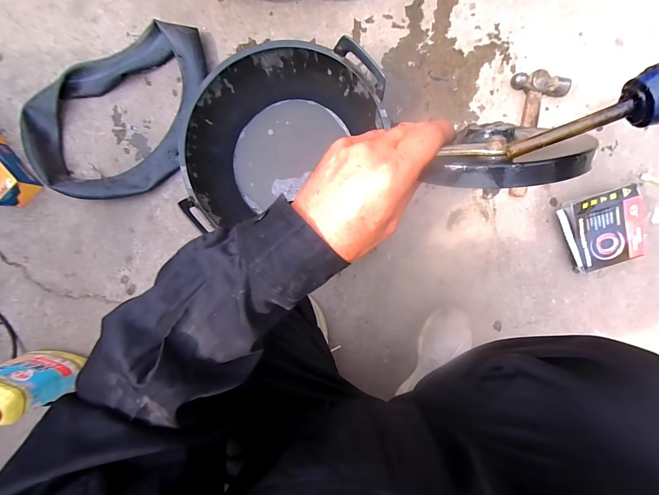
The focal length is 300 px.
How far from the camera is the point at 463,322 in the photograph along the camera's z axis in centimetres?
61.8

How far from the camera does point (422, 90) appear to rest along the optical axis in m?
0.635

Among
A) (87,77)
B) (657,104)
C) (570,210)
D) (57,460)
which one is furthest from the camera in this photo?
(87,77)

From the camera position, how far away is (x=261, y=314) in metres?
0.221

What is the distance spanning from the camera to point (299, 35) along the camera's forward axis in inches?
25.63

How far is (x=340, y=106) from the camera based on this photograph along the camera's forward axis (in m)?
0.601

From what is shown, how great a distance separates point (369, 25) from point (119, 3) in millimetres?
579

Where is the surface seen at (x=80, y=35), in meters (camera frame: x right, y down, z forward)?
(-0.581, -0.494, 0.688)

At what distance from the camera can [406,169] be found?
0.627 ft

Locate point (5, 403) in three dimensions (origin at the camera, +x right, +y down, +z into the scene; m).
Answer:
(-0.558, 0.269, 0.508)

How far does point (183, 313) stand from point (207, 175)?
44.6cm

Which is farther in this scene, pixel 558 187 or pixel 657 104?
pixel 558 187

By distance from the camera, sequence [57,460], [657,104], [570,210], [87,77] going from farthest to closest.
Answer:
1. [87,77]
2. [570,210]
3. [57,460]
4. [657,104]

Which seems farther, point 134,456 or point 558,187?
point 558,187

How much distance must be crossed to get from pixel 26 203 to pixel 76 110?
0.245m

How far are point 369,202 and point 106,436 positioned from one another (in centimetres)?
23.3

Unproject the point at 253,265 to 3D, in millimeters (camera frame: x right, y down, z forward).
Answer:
(-51, 12, 201)

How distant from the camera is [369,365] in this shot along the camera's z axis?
655mm

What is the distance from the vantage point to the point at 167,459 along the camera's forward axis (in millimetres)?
198

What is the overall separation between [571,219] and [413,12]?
0.543 m

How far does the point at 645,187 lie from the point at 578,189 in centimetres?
12.9

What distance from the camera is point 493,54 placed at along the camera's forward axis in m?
0.625
